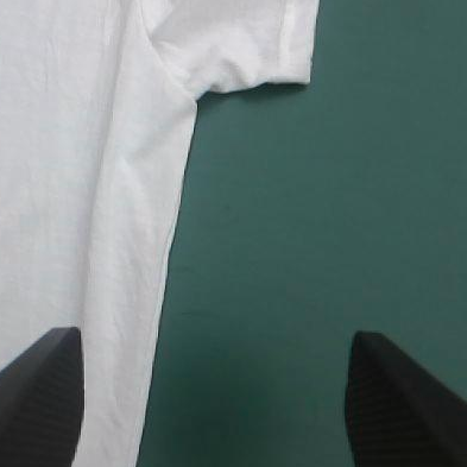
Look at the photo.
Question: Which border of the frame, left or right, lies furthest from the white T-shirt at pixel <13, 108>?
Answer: Right.

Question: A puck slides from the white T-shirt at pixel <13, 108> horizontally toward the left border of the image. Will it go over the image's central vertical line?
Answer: No.

